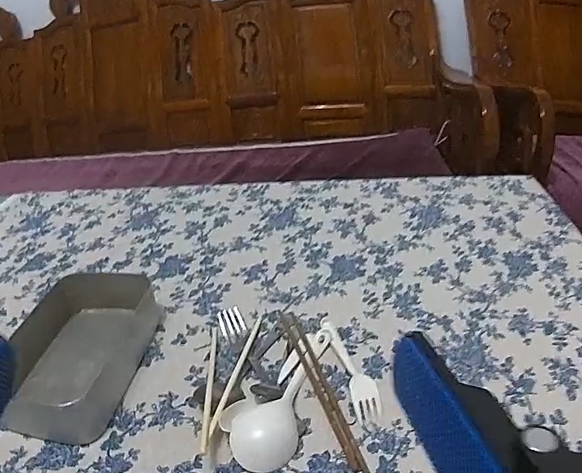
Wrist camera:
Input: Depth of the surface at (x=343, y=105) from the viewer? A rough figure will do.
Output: ~142 centimetres
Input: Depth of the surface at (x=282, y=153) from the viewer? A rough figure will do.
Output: ~134 centimetres
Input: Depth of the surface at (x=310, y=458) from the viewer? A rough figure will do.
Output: ~36 centimetres
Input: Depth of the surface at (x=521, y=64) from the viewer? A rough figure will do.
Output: ~132 centimetres
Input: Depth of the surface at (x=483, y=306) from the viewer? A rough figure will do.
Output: ~51 centimetres
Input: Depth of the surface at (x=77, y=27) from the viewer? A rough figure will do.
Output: ~146 centimetres
